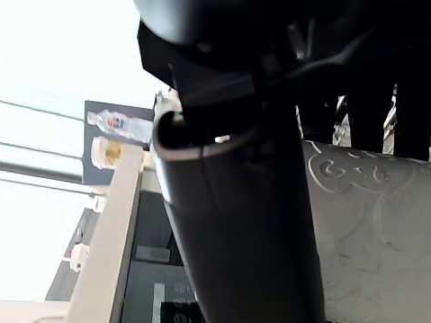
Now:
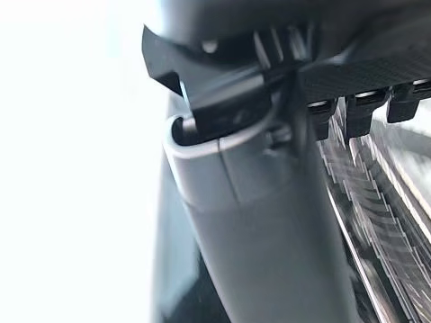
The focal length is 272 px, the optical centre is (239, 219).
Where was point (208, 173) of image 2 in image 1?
moved
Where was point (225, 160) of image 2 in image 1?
moved
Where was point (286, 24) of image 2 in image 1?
on the gripper
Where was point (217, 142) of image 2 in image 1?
moved
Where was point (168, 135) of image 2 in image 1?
on the gripper
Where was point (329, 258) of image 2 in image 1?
on the gripper
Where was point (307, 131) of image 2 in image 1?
on the gripper
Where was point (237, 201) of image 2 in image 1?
moved
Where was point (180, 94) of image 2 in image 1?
on the gripper
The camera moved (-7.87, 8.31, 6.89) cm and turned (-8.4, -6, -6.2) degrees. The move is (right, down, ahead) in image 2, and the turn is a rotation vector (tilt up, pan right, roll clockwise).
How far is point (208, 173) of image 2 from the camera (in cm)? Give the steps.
Match in image 1: it moved, so can't triangulate
Depth by eye ≈ 4.9 cm
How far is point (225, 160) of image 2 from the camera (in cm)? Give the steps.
Match in image 1: it moved, so can't triangulate
Depth by eye ≈ 4.7 cm
